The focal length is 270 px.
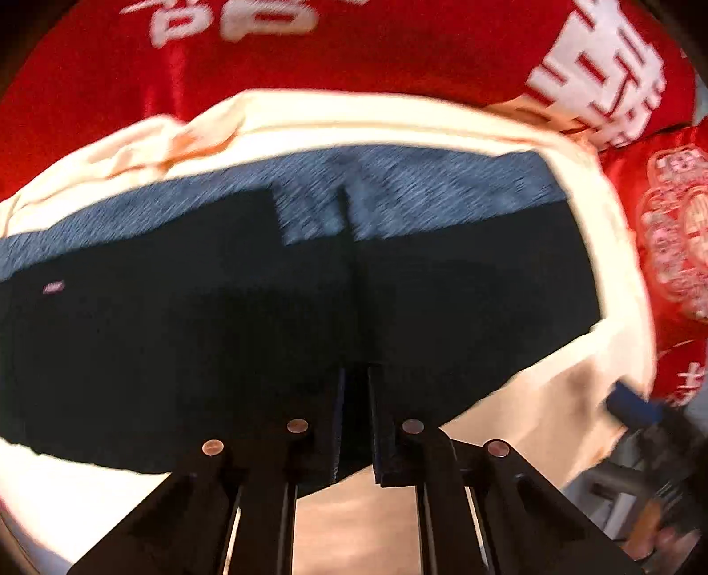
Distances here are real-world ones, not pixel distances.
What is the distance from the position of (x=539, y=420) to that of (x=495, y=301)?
12.7 centimetres

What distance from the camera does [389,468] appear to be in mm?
60

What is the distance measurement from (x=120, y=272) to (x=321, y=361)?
5.85 inches

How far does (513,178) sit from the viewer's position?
178mm

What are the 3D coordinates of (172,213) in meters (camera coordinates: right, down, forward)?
(-0.122, -0.052, 0.151)

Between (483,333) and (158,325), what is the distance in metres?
0.195

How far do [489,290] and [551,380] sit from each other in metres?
0.121

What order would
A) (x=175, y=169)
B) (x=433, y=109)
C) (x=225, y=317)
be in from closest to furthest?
(x=225, y=317) < (x=175, y=169) < (x=433, y=109)

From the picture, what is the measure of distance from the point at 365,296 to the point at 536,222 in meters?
0.153

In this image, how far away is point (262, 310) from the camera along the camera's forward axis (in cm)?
14.0

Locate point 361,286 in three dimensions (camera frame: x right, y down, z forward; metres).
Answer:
(0.004, 0.000, 0.147)

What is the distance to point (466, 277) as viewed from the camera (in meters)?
0.159

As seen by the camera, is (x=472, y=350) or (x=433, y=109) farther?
(x=433, y=109)

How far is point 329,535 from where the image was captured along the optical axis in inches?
5.71

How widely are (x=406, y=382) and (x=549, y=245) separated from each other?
163 millimetres

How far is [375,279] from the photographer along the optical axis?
0.487 ft

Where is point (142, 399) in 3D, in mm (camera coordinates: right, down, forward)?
(-126, 64, 116)

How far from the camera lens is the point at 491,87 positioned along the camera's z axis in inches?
7.41

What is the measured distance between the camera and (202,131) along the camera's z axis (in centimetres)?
15.9

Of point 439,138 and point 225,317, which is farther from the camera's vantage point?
point 439,138

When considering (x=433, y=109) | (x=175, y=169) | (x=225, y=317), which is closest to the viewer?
(x=225, y=317)

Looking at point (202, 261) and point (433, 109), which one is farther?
point (433, 109)

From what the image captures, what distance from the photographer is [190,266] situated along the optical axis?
14.2 centimetres
